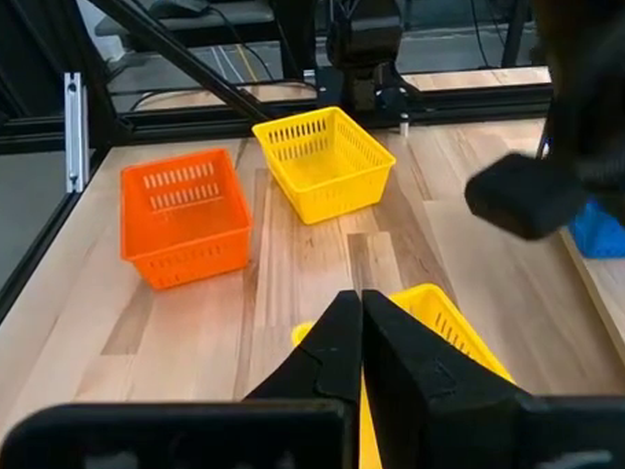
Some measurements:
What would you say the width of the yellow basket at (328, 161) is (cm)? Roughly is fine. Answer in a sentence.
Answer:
The real width of the yellow basket at (328, 161) is roughly 12 centimeters.
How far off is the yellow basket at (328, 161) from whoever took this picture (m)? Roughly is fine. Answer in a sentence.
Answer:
In this image, the depth of the yellow basket at (328, 161) is roughly 0.56 meters.
